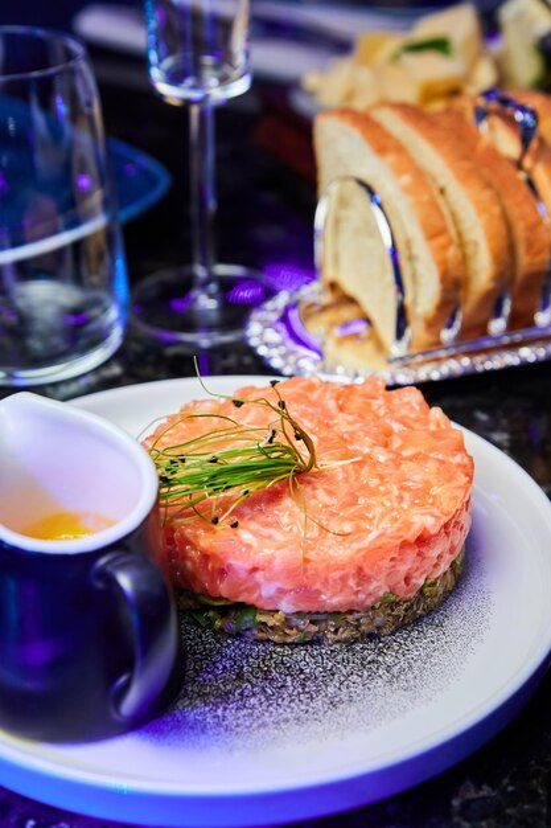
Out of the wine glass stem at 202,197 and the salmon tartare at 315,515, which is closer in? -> salmon tartare
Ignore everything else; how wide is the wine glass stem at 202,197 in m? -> 0.010
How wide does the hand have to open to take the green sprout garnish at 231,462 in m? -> 0.044
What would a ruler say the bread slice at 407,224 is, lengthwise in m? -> 0.098
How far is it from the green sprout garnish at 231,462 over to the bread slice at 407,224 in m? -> 0.190
